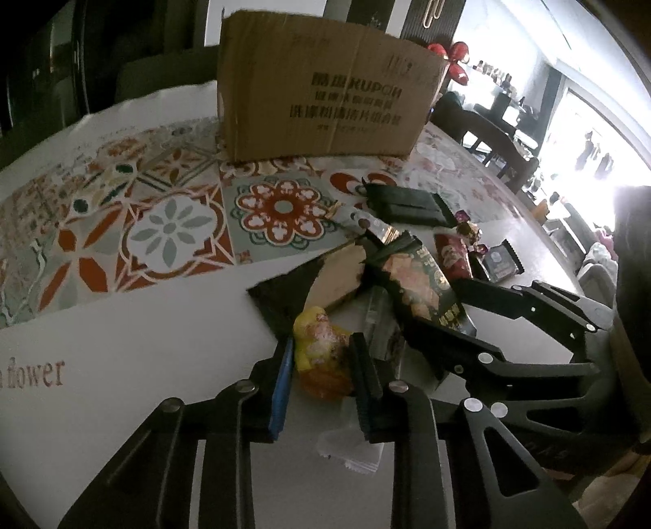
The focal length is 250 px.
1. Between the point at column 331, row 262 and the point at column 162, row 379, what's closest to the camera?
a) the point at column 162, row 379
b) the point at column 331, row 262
a
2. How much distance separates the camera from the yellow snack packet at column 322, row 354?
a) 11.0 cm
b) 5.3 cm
a
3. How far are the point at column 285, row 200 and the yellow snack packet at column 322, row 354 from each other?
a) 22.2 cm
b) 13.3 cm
b
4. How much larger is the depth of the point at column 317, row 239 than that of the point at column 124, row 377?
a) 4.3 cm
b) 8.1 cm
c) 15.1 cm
b
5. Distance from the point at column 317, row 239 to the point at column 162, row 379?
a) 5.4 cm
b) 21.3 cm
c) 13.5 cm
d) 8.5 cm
c
